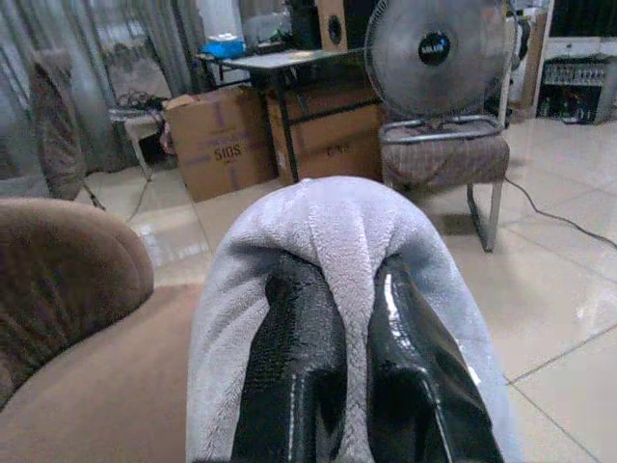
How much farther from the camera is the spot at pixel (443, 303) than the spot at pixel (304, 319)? 3.6 centimeters farther.
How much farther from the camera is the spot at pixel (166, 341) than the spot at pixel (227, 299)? 61.5 centimeters farther.
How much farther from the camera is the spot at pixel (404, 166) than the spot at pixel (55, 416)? 68.0 centimeters farther.
